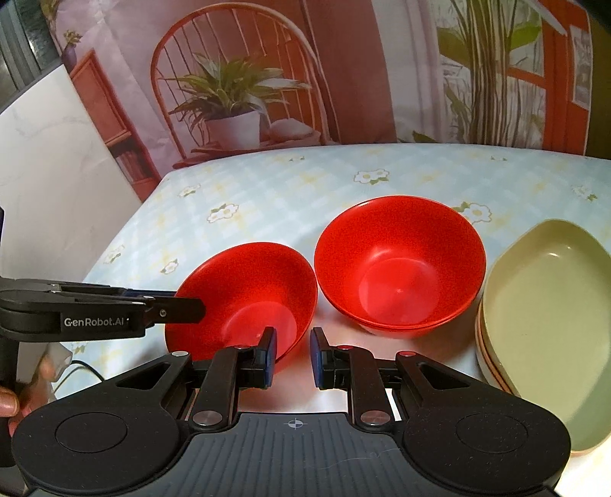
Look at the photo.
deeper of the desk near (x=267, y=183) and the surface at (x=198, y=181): The surface at (x=198, y=181).
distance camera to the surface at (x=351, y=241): 226 mm.
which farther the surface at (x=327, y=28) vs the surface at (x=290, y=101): The surface at (x=290, y=101).
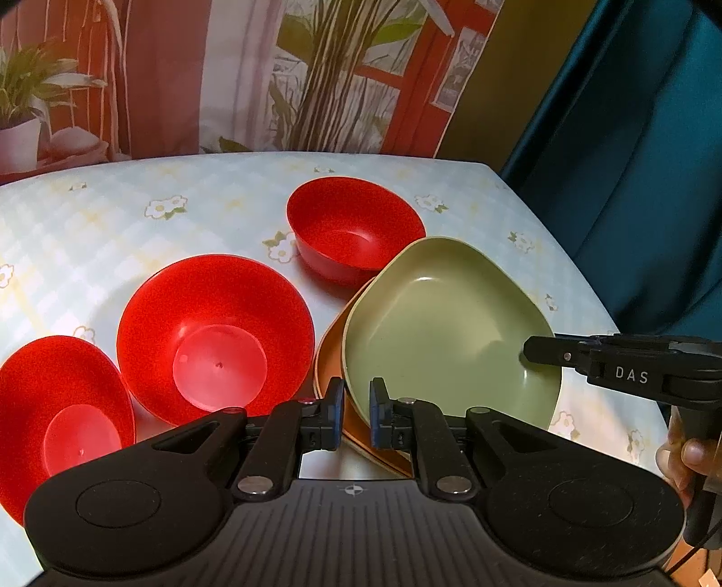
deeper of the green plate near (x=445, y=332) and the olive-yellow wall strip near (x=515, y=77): The olive-yellow wall strip.
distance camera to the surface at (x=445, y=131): 478 mm.
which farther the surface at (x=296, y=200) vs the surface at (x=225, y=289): The surface at (x=296, y=200).
